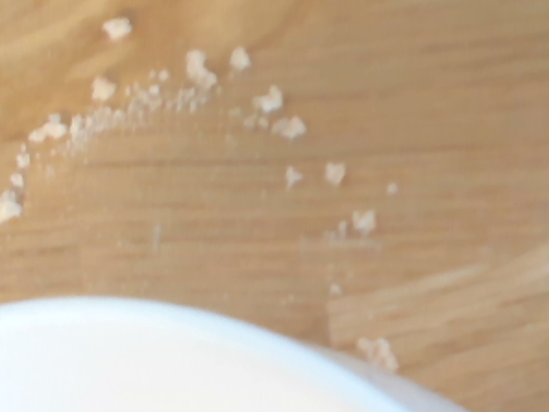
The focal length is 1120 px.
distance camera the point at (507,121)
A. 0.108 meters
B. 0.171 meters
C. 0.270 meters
B.
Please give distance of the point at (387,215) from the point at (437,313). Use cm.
1.8 centimeters.
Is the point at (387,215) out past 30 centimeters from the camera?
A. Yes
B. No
B.
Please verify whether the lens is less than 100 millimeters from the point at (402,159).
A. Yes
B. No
B.
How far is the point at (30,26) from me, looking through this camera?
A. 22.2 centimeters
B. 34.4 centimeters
A.
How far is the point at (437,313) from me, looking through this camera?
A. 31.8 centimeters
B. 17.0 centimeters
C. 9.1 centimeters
B.
